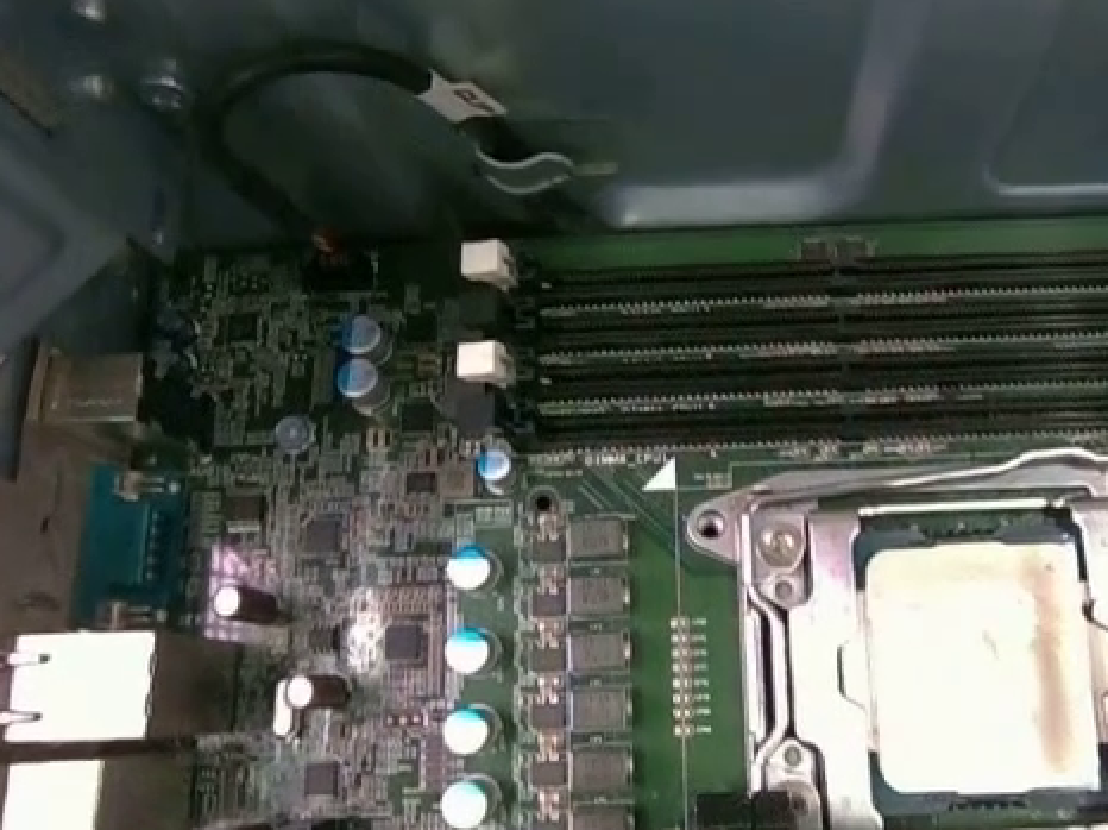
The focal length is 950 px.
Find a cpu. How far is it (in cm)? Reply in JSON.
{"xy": [985, 667], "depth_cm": 16.7}
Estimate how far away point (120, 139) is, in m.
0.141
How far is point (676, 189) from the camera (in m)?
0.190
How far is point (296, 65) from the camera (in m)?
0.139
